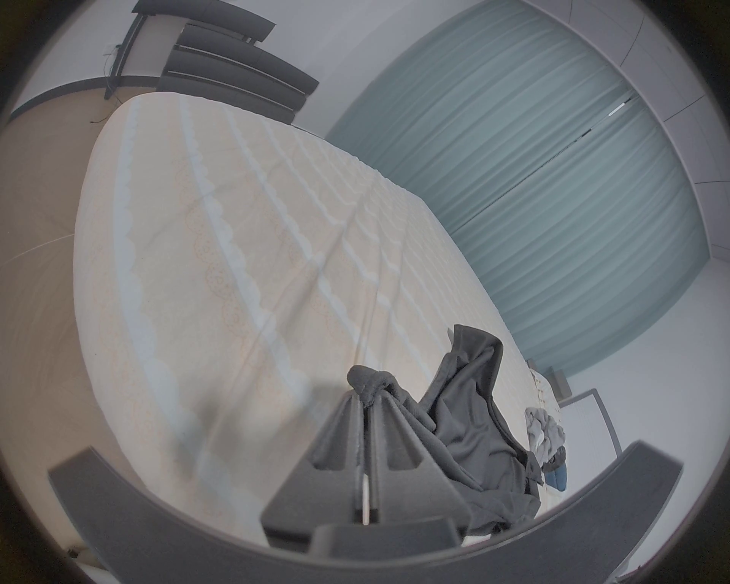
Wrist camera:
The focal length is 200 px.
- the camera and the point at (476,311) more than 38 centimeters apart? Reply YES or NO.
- YES.
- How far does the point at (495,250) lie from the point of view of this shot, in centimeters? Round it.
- The depth is 133 centimeters.
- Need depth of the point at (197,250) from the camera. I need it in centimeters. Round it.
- It's about 11 centimeters away.
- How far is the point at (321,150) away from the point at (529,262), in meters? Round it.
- Estimated: 1.58 meters.
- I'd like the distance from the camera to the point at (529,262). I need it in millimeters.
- I'd estimate 1215 millimeters.
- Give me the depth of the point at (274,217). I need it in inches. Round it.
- It's 7 inches away.
